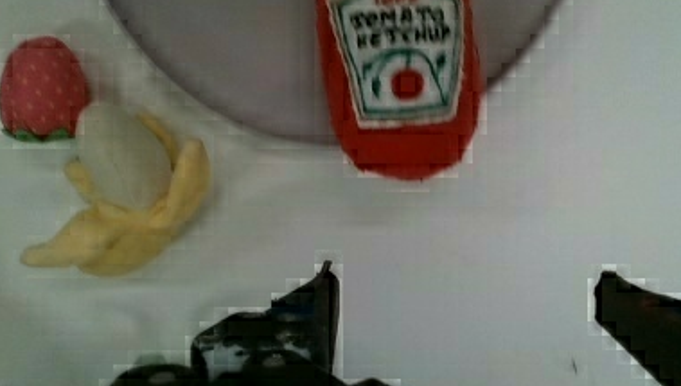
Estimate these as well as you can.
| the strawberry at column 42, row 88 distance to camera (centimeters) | 27.7 |
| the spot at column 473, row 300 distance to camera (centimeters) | 28.7 |
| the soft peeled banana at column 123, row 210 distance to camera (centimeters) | 27.3 |
